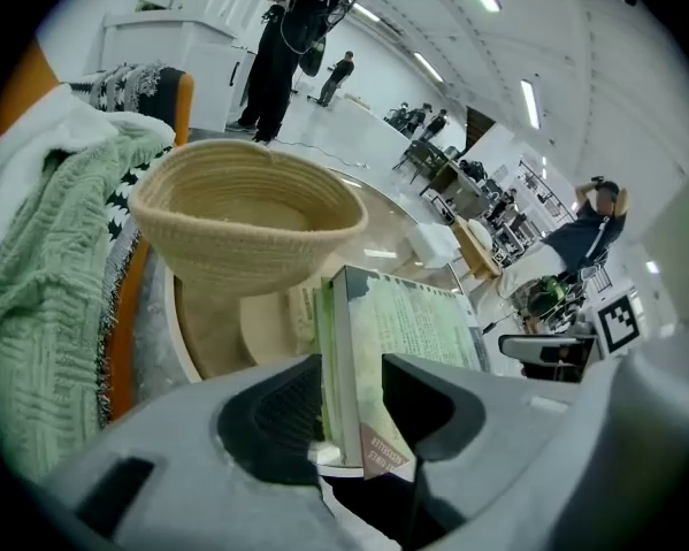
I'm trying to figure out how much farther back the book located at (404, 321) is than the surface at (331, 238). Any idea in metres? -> roughly 0.022 meters
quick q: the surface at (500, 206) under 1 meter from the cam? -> nope
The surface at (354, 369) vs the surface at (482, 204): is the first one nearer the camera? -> yep
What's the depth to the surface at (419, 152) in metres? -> roughly 2.472 meters
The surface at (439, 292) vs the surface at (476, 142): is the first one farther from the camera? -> nope
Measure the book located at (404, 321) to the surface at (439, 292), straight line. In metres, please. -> roughly 0.098 meters
